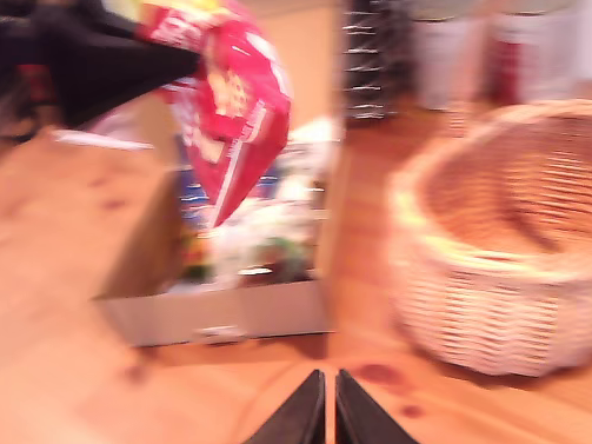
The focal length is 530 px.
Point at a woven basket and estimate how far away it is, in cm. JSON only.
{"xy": [537, 239], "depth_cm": 48.7}
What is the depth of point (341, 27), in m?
0.65
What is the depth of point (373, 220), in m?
0.56
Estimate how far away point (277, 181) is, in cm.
53.0
